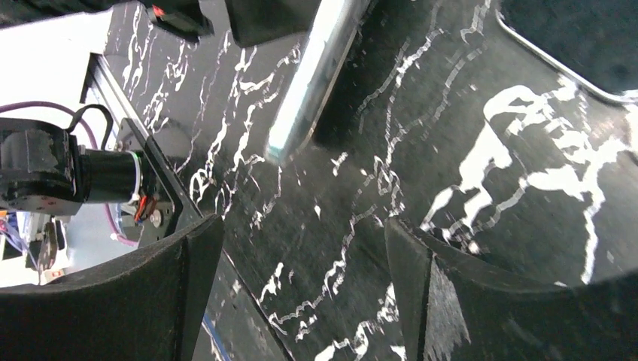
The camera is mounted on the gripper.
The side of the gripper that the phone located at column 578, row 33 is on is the right.
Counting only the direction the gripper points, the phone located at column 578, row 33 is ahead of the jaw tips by 42 mm.
